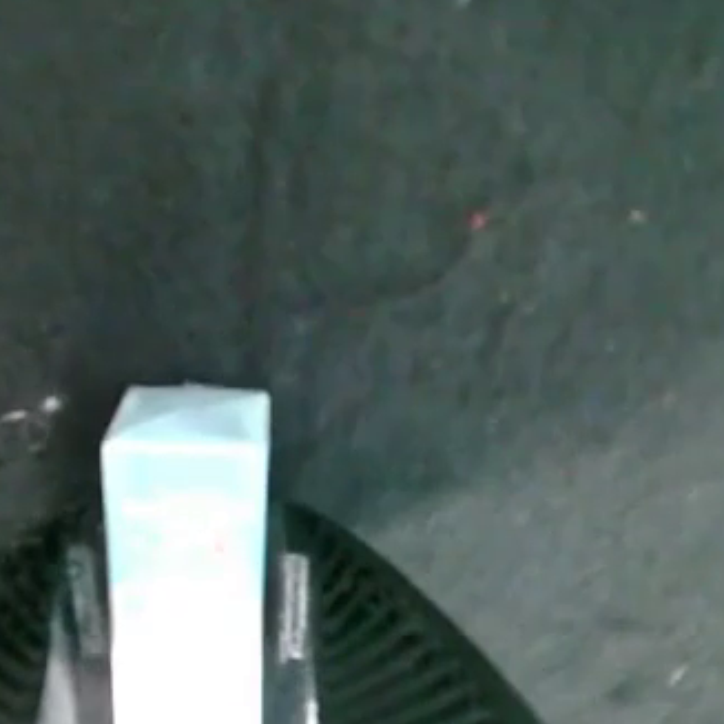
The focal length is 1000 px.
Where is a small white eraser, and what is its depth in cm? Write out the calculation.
Pixel: (187, 448)
Edges: (111, 639), (262, 639)
Size in pixels = 262 - 111 = 151 px
True size ~ 1.7 cm
Depth = focal length * true size / size in pixels = 1000 * 1.7 / 151 = 11.3 cm
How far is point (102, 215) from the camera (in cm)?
10.9
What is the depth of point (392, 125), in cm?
11.0
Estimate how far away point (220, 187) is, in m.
0.110
